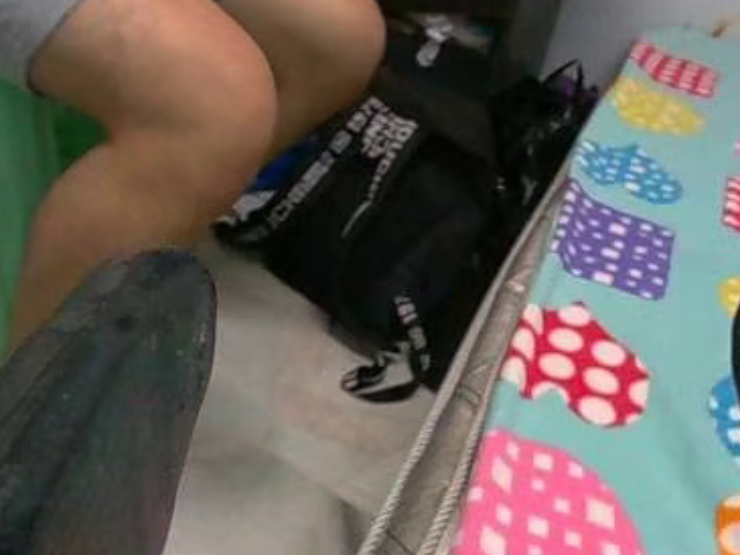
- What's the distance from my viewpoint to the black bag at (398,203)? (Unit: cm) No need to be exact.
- 114cm
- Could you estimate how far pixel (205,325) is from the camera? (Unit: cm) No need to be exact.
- 10cm
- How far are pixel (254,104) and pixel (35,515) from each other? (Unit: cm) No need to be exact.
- 61cm
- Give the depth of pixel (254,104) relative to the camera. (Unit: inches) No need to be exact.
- 25in
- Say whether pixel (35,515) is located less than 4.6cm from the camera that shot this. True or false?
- false
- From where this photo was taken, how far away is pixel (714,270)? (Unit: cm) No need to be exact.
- 73cm
